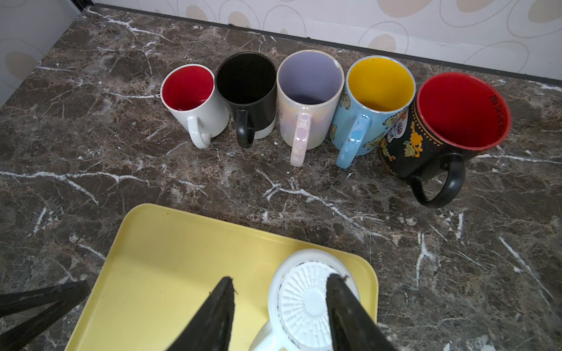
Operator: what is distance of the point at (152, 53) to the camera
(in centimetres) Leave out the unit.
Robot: 43.4
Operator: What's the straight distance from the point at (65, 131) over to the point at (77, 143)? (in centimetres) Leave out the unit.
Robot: 4.2
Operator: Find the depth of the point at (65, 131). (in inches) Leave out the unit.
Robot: 14.8
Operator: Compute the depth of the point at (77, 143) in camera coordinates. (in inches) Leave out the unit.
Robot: 14.4
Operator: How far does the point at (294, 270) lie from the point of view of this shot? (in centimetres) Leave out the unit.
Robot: 19.9
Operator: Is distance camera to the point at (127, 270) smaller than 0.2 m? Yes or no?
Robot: no
